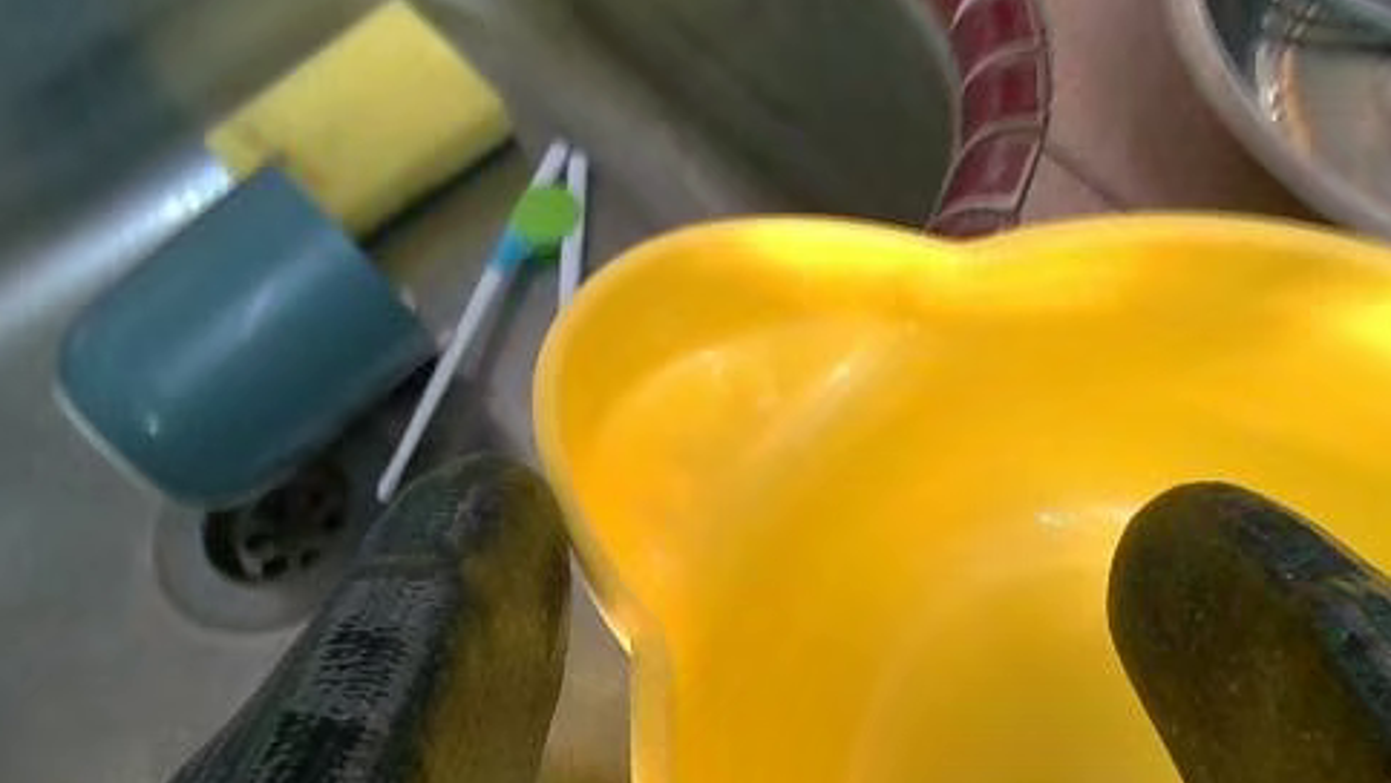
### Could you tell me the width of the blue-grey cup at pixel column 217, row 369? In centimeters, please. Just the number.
9.2

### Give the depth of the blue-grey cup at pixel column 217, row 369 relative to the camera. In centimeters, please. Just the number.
33.4

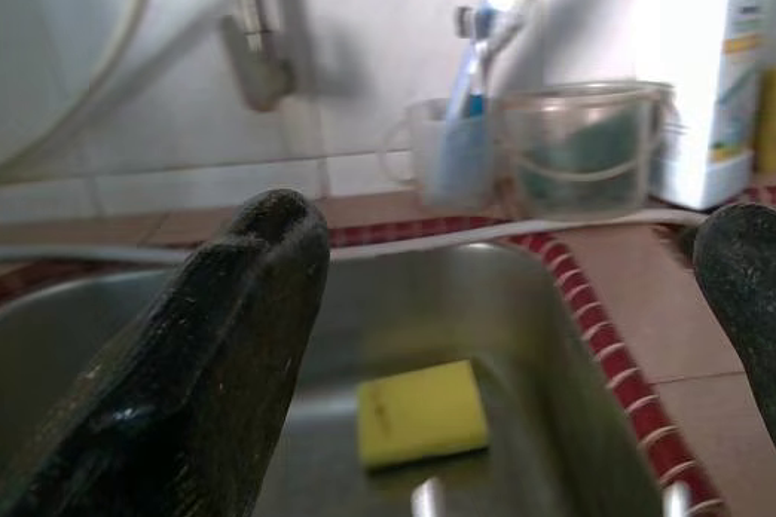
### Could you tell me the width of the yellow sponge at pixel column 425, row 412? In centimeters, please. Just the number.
6.5

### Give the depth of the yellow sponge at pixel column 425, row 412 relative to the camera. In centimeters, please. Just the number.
44.4

